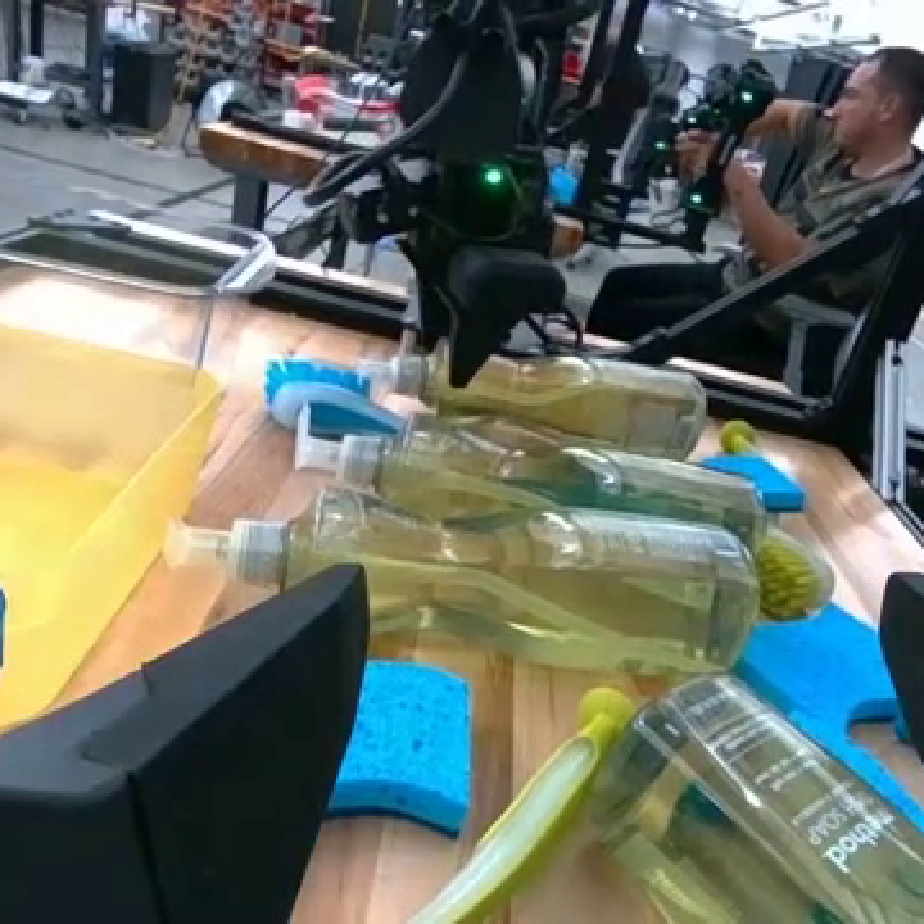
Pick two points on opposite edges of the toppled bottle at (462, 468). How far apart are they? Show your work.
Physical size ≈ 27.9 cm
Edge pixels: (295, 453), (757, 497)
Apparent size = √((757 − 295)² + (497 − 453)²) = 464 px
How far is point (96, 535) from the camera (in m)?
0.294
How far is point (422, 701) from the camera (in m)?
0.330
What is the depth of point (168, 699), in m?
0.068
